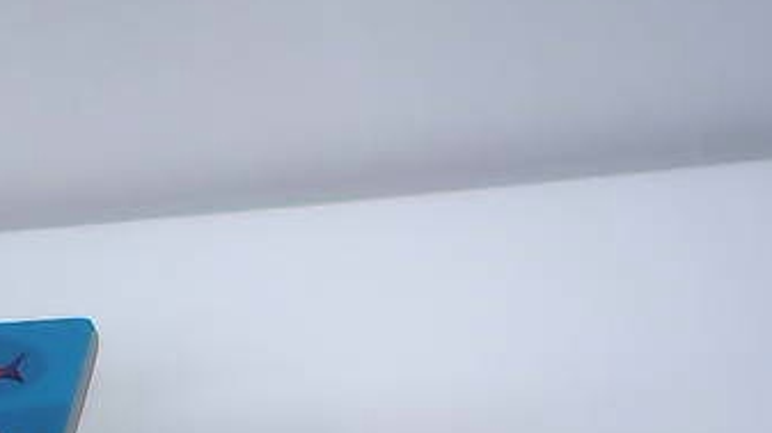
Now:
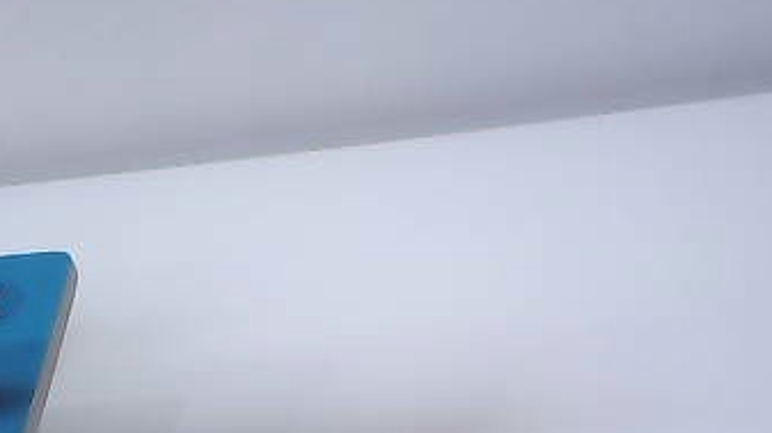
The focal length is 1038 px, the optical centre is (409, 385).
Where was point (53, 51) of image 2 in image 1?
[69, 105]
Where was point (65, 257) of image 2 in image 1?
[87, 324]
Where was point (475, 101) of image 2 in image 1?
[477, 161]
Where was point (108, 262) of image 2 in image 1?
[116, 314]
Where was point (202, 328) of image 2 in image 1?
[211, 383]
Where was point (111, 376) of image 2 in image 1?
[122, 430]
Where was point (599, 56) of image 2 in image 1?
[597, 121]
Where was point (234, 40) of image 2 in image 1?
[245, 98]
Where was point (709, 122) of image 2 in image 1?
[702, 189]
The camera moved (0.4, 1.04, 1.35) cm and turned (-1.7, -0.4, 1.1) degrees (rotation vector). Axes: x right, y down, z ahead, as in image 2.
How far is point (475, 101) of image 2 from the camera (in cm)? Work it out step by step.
Same point in image 1: (477, 161)
Lens distortion: small
With the camera's turn undone = (477, 161) rotated by (1.7, 0.4, -1.1) degrees = (480, 127)
Disparity in y = 127 - 101 = 26 px
Pixels from centre = 127 - 385 = -258 px
Depth = (focal length * move down - pixels from centre * move ahead) / disparity = (1038 * 1.04 - (-258) * 1.35) / 26 = (1079.52 - (-348.3)) / 26 = 1427.82 / 26 = 54.9 cm
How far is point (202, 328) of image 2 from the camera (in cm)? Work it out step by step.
Same point in image 1: (211, 383)
Lens distortion: small
With the camera's turn undone = (211, 383) rotated by (1.7, 0.4, -1.1) degrees = (218, 356)
Disparity in y = 356 - 328 = 28 px
Pixels from centre = 356 - 385 = -29 px
Depth = (focal length * move down - pixels from centre * move ahead) / disparity = (1038 * 1.04 - (-29) * 1.35) / 28 = (1079.52 - (-39.15)) / 28 = 1118.67 / 28 = 40.0 cm
